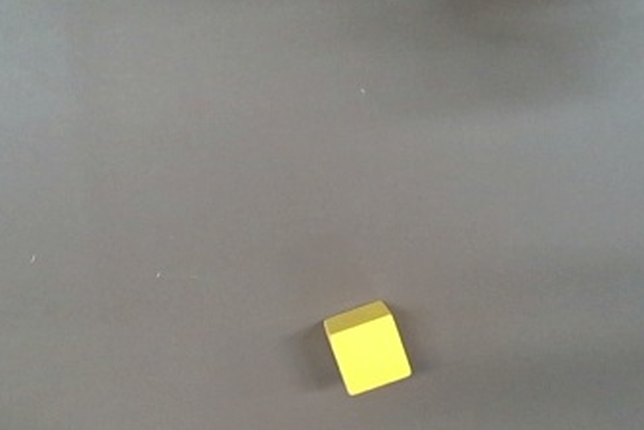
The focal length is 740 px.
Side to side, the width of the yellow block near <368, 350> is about 5.2 centimetres.
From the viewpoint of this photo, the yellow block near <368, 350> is 54.5 centimetres away.
